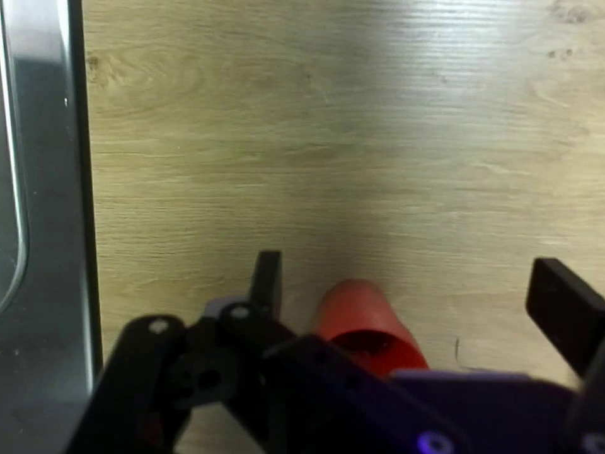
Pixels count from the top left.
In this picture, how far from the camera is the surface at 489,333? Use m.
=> 0.363 meters
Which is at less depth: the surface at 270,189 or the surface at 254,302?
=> the surface at 254,302
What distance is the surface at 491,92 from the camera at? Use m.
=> 0.329 meters
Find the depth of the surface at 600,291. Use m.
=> 0.352 meters
